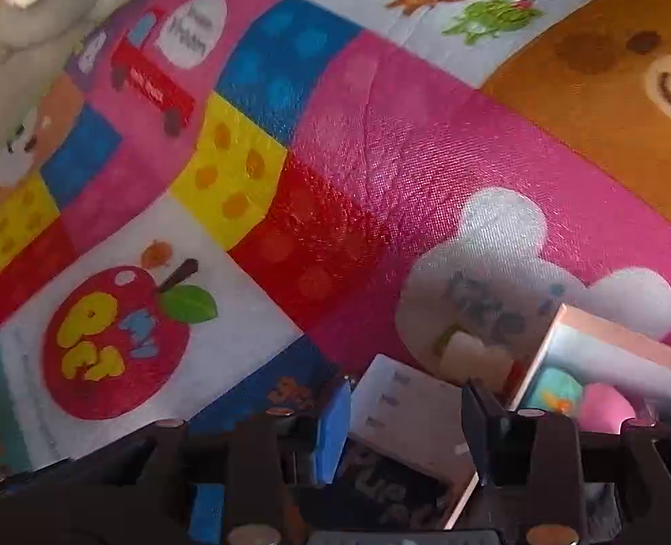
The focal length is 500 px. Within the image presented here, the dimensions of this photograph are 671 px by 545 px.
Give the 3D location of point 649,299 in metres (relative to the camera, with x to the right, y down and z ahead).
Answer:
(0.165, 0.014, 0.230)

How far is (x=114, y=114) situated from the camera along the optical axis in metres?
0.462

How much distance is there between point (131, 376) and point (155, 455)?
0.252 m

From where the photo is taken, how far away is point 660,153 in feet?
0.683

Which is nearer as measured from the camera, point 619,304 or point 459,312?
point 619,304

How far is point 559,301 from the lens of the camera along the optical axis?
10.07 inches

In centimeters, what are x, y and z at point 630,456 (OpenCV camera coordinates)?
(5.1, 3.3, 7.4)

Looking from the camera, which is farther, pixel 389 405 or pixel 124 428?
pixel 124 428

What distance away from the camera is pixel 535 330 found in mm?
268

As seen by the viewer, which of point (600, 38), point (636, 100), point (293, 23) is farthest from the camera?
point (293, 23)

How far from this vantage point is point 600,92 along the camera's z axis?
8.70 inches

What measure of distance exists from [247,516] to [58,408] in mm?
302

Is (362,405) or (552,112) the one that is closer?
(552,112)

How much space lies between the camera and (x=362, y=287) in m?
0.329

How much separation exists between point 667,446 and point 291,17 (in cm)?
35.4

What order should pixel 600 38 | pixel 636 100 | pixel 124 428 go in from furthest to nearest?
pixel 124 428 → pixel 600 38 → pixel 636 100

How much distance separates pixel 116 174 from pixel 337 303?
10.50 inches

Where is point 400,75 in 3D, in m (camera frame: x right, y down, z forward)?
(0.036, -0.116, 0.281)

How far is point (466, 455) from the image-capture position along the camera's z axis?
0.236 m

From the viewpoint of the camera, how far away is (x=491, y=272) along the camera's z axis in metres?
0.275

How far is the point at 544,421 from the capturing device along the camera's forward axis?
0.089 metres

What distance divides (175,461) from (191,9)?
433 millimetres

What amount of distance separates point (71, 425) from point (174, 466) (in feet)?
0.875
